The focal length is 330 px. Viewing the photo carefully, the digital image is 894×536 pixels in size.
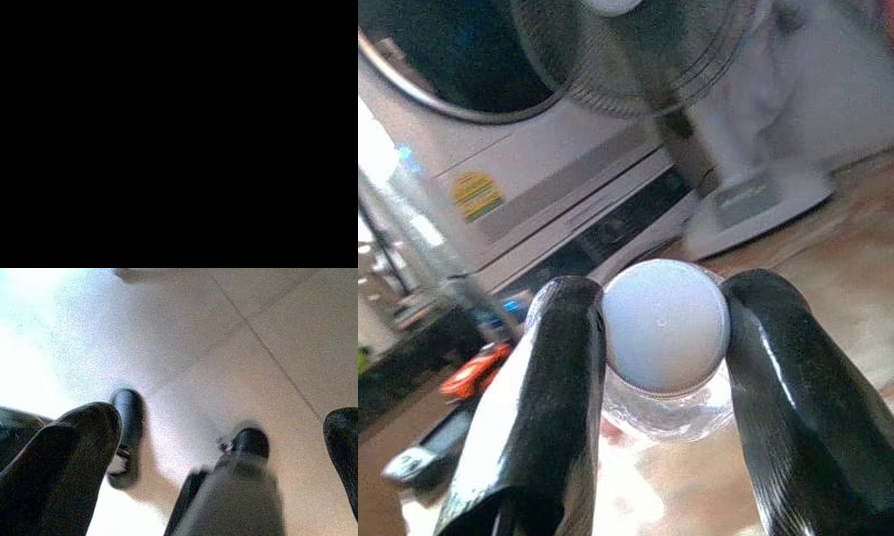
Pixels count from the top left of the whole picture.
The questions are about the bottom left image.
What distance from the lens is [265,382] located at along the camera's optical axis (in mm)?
582

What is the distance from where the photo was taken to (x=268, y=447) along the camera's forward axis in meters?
0.58

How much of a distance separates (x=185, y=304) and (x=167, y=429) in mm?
233

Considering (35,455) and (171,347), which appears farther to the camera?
(171,347)

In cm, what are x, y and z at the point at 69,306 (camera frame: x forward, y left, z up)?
(62.9, 20.7, 18.2)

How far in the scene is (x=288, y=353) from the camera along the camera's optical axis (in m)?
0.57

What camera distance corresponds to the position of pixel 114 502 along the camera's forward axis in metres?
0.65

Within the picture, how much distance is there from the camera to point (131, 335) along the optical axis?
61.4cm

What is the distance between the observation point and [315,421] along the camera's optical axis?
22.50 inches

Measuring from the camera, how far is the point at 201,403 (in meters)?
0.60

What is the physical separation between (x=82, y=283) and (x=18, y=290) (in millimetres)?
134

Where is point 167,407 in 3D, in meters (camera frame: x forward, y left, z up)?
(0.615, 0.021, -0.009)

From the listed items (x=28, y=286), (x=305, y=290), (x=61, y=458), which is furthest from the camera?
(x=28, y=286)

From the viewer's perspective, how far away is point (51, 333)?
64.0 centimetres

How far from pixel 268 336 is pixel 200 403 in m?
0.17

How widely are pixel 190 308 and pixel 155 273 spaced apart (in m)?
0.09

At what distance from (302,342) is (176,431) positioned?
0.28 metres

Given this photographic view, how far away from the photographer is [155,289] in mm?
599

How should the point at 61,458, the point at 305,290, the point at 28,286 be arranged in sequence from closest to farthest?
the point at 61,458 → the point at 305,290 → the point at 28,286

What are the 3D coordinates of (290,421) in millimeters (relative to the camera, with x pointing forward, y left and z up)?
(579, -199, -34)

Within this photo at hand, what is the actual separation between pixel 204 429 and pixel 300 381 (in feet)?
0.63

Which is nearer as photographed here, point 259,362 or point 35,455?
point 35,455

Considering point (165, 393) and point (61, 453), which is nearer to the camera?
point (61, 453)
